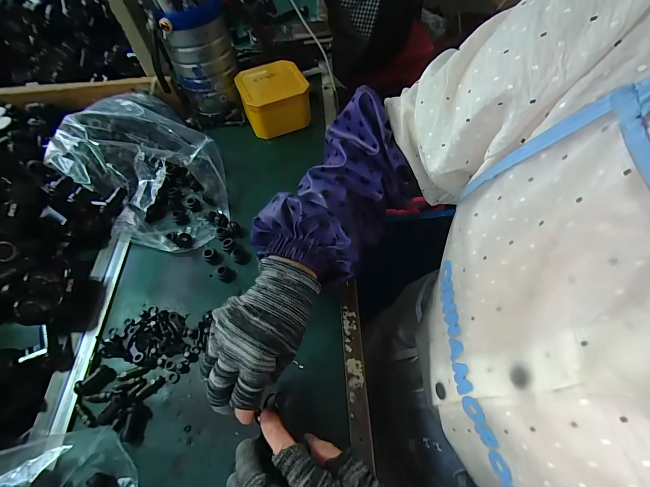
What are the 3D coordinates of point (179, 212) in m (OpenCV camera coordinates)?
(-0.198, -0.042, 0.444)

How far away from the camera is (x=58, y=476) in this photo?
289 millimetres

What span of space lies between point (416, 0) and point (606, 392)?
1199 millimetres

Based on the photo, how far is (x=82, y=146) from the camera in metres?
0.449

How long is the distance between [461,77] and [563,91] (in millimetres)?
84

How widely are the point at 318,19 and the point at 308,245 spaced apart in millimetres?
690

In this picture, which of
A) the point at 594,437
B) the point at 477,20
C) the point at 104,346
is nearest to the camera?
the point at 594,437

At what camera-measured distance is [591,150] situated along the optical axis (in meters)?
0.169

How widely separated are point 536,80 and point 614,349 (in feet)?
0.474

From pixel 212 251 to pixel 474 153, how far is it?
0.308 meters

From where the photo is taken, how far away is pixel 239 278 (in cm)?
40.0

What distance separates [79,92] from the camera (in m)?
0.540

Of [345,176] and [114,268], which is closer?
[345,176]

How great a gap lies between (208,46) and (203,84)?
58 mm

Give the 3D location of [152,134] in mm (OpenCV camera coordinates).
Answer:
(-240, -153, 457)

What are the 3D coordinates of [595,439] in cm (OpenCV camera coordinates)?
(12.7, 9.2, 15.3)

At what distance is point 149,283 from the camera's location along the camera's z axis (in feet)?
1.320

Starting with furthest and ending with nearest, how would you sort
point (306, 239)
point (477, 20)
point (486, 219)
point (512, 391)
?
point (477, 20) > point (306, 239) > point (486, 219) > point (512, 391)

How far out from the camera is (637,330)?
0.468ft

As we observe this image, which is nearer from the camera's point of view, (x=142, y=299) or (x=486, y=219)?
(x=486, y=219)

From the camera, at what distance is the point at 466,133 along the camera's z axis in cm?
22.6

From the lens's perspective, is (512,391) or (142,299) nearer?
(512,391)

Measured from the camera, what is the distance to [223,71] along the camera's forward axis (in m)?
0.525
